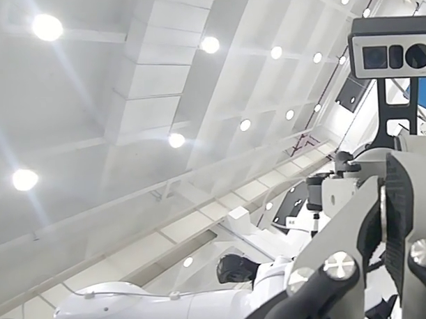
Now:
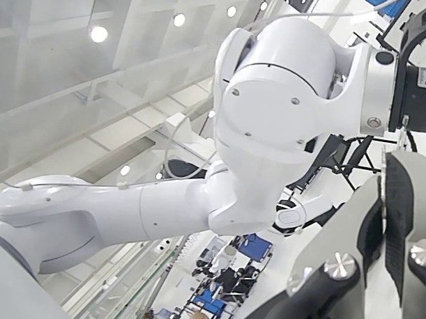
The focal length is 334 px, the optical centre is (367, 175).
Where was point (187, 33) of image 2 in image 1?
[251, 136]
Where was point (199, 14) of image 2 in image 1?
[262, 119]
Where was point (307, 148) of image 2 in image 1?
hidden
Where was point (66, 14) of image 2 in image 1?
[150, 125]
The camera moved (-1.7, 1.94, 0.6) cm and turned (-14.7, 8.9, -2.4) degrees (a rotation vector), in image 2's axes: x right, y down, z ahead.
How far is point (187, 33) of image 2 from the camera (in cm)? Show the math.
Same point in image 1: (251, 136)
Lens distortion: too large to triangulate
Depth ≈ 499.1 cm
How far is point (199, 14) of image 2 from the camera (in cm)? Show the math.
Same point in image 1: (262, 119)
Lens distortion: too large to triangulate
Depth ≈ 498.4 cm
